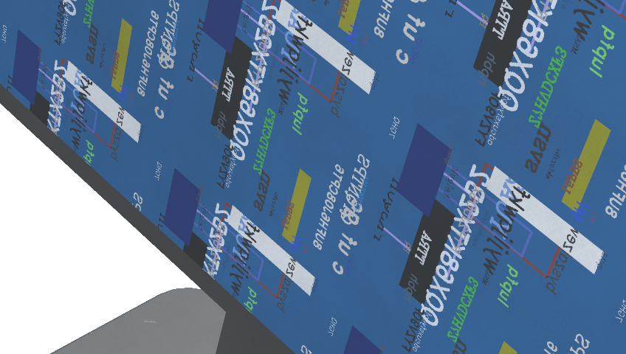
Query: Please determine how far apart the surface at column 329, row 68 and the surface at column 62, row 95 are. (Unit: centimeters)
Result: Approximately 16.4 cm.
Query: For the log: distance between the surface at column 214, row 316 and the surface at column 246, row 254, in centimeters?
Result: Approximately 17.4 cm.
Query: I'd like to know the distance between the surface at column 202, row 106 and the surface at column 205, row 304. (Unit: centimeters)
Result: They're about 20.8 cm apart.
